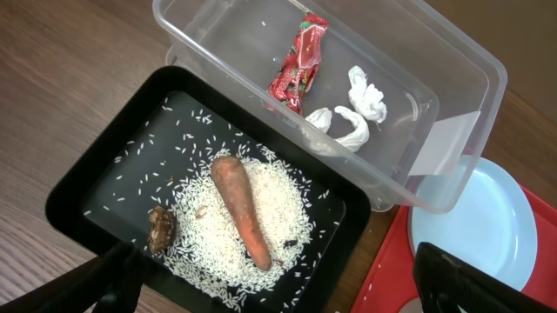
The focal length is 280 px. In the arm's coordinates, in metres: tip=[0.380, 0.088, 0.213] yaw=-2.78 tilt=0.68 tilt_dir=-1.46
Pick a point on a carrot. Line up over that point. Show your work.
Carrot: pixel (239, 209)
Where the gripper would land: (237, 228)
Offset right in the picture: about 0.002 m
Offset up in the picture: about 0.020 m
Picture right, in the arm's axes = (cos(yaw), sin(yaw)) = (cos(-2.78), sin(-2.78)) = (-0.935, -0.354)
Picture up, in the arm's axes = (-sin(yaw), cos(yaw)) = (0.354, -0.935)
Move = offset right * picture right + offset up * picture up = 0.002 * (-0.935, -0.354) + 0.020 * (0.354, -0.935) = (0.005, -0.019) m
New position = tip + move = (0.380, 0.088) + (0.005, -0.019) = (0.385, 0.069) m
Length of the move = sqrt(0.005^2 + (-0.019)^2) = 0.01965 m
Already lined up (within 0.02 m)? 0.01965 < 0.02, so yes
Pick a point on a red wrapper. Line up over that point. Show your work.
Red wrapper: pixel (298, 61)
Where the gripper would land: (237, 228)
Offset right in the picture: about 0.065 m
Offset up in the picture: about 0.195 m
Picture right, in the arm's axes = (cos(yaw), sin(yaw)) = (cos(-2.78), sin(-2.78)) = (-0.935, -0.354)
Picture up, in the arm's axes = (-sin(yaw), cos(yaw)) = (0.354, -0.935)
Move = offset right * picture right + offset up * picture up = 0.065 * (-0.935, -0.354) + 0.195 * (0.354, -0.935) = (0.008, -0.205) m
New position = tip + move = (0.380, 0.088) + (0.008, -0.205) = (0.388, -0.117) m
Length of the move = sqrt(0.008^2 + (-0.205)^2) = 0.205 m
Already lined up (within 0.02 m)? 0.205 >= 0.02, so no
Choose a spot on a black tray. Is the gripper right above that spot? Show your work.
Black tray: pixel (87, 174)
Where the gripper would land: (237, 228)
Offset right in the picture: about -0.148 m
Offset up in the picture: about 0.051 m
Picture right, in the arm's axes = (cos(yaw), sin(yaw)) = (cos(-2.78), sin(-2.78)) = (-0.935, -0.354)
Picture up, in the arm's axes = (-sin(yaw), cos(yaw)) = (0.354, -0.935)
Move = offset right * picture right + offset up * picture up = -0.148 * (-0.935, -0.354) + 0.051 * (0.354, -0.935) = (0.156, 0.005) m
New position = tip + move = (0.380, 0.088) + (0.156, 0.005) = (0.536, 0.093) m
Length of the move = sqrt(0.156^2 + 0.005^2) = 0.156 m
Lined up (within 0.02 m)? 0.156 >= 0.02, so no
